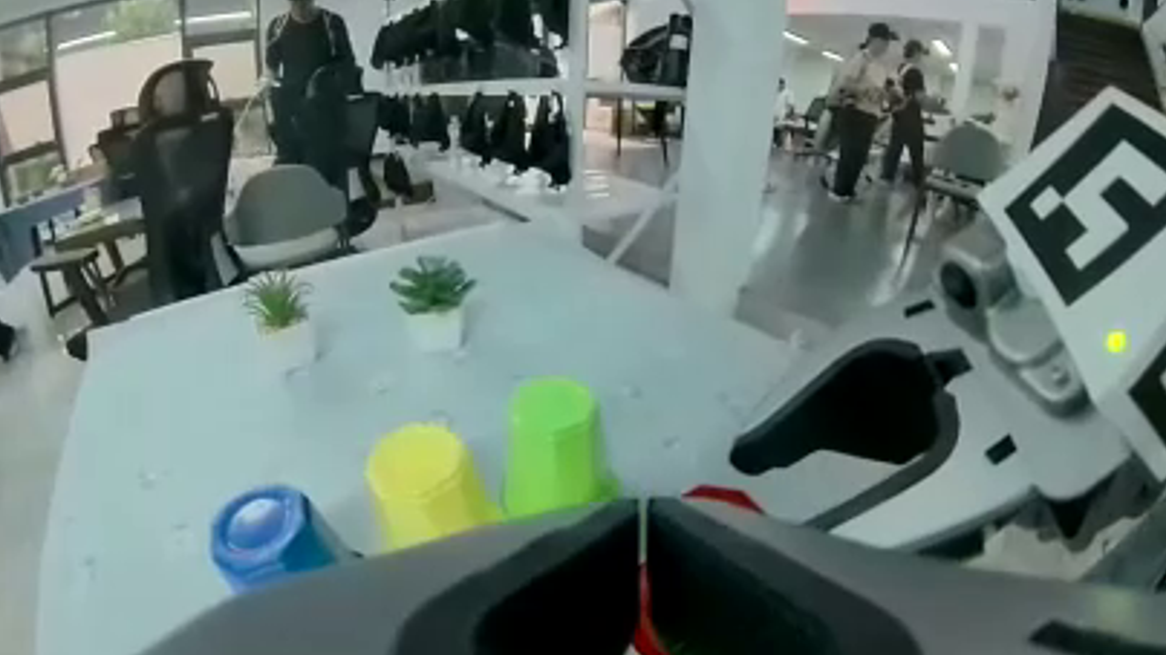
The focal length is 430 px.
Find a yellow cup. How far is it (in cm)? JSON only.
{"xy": [419, 471], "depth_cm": 17.7}
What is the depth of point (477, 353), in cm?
39.3
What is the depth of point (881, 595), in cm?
6.2
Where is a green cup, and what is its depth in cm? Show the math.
Position in the image: (555, 425)
Opposite edges: (509, 452), (600, 434)
Span in pixels = √((600 − 509)² + (452 − 434)²) = 93 px
True span ≈ 4.9 cm
Depth = focal length × true span / span in pixels = 430 × 4.9 / 93 = 22.7 cm
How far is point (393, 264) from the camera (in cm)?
56.3
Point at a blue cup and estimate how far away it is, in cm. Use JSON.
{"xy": [266, 538], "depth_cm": 12.9}
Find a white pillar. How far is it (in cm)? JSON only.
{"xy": [746, 62], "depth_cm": 126.6}
